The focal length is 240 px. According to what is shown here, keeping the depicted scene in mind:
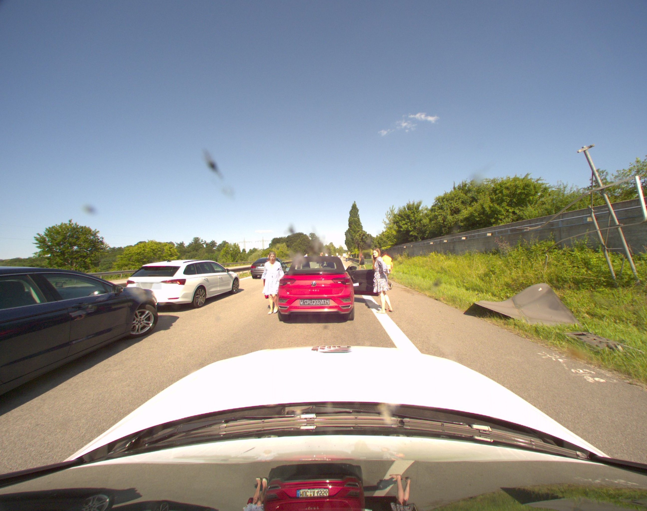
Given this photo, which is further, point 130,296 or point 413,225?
point 413,225

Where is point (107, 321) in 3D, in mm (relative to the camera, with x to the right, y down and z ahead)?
(-3487, 1059, 3827)

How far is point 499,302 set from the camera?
305 inches

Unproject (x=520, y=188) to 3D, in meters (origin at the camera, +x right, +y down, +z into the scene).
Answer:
(10.50, -3.53, 13.19)

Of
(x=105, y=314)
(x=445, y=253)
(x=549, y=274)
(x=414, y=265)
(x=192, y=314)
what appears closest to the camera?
(x=105, y=314)

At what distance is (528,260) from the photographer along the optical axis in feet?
30.8

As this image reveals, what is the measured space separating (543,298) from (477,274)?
14.6 feet

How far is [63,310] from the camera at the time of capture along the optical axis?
3.11 m

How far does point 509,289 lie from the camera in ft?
28.5

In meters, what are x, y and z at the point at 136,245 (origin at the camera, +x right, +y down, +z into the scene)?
(-30.05, -1.32, 38.01)

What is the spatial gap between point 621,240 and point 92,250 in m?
44.7

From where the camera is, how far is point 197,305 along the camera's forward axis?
729 centimetres

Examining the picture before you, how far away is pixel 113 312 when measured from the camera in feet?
12.8

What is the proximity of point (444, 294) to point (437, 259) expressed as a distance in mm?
9446

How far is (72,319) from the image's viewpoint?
3.23 metres

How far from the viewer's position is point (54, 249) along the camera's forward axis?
89.0ft

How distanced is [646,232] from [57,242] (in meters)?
43.9

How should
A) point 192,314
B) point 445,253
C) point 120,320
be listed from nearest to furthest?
point 120,320 < point 192,314 < point 445,253

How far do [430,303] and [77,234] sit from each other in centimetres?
3976

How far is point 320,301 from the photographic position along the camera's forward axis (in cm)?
530

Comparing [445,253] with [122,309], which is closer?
[122,309]

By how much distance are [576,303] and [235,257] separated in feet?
240

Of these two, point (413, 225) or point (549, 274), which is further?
point (413, 225)
